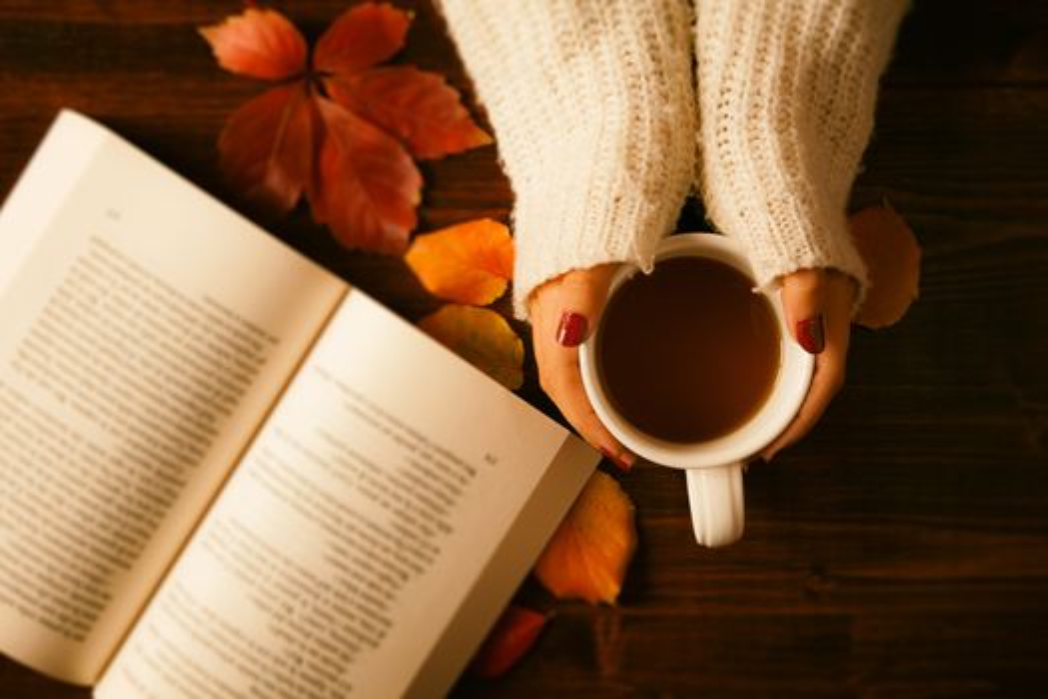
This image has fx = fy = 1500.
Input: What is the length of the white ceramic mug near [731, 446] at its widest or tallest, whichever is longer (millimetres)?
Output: Maybe 118 millimetres.
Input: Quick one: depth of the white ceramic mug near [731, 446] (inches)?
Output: Depth: 22.7 inches.
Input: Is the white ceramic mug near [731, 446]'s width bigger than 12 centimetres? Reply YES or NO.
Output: NO
